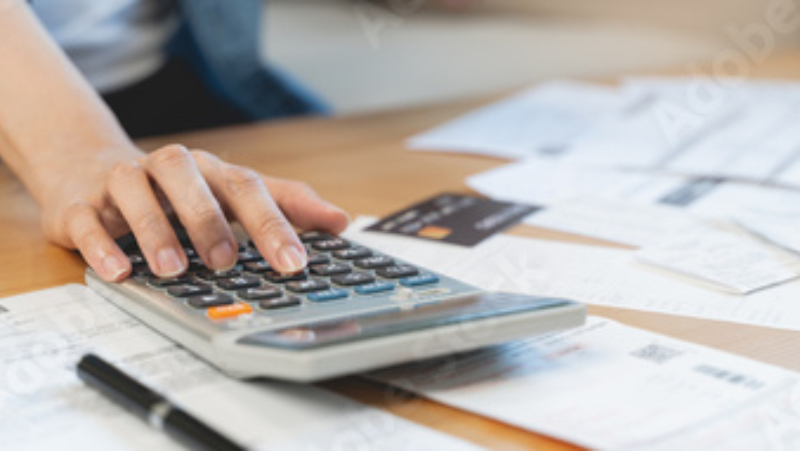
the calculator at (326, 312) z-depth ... 0.56 metres
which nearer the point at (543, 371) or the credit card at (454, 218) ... the point at (543, 371)
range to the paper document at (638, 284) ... 0.64 metres
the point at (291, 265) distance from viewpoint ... 0.61 metres
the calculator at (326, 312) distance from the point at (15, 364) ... 0.10 metres
